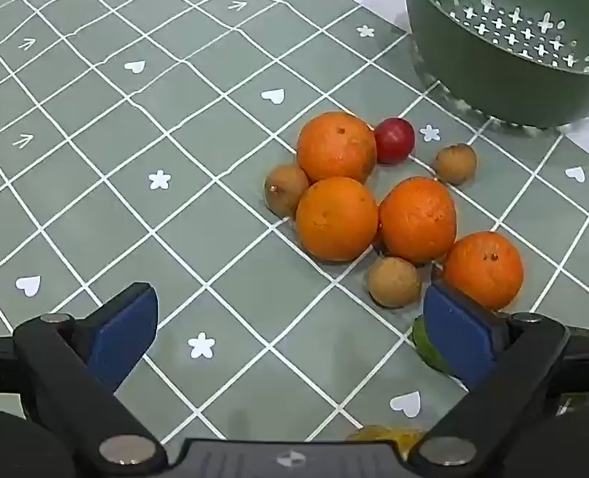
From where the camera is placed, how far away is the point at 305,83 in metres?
0.364

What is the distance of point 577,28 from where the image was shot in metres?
0.386

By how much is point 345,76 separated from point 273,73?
5.0 centimetres

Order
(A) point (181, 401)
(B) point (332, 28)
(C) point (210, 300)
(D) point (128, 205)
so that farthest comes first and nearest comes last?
(B) point (332, 28), (D) point (128, 205), (C) point (210, 300), (A) point (181, 401)

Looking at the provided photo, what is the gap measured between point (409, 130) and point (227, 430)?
20.1 cm

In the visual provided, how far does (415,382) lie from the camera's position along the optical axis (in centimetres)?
26.6

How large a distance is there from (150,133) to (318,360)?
17.9cm

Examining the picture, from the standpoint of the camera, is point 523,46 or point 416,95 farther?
point 523,46

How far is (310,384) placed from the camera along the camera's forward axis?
10.45 inches

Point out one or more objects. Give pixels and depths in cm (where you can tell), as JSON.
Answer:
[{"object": "cucumber", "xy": [428, 345]}, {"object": "table", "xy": [9, 82], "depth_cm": 35.9}]

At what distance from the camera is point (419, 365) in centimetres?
27.1

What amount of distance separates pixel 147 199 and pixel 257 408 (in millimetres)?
137

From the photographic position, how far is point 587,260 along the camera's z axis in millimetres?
303

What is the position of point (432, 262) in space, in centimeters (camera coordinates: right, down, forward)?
(7.7, 1.4, 30.0)

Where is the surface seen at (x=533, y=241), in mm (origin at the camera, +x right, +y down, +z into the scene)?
(144, 5, 309)

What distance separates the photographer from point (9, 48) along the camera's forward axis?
0.378m

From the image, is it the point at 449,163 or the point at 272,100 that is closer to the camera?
the point at 449,163

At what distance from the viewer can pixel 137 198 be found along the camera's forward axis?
0.314 metres
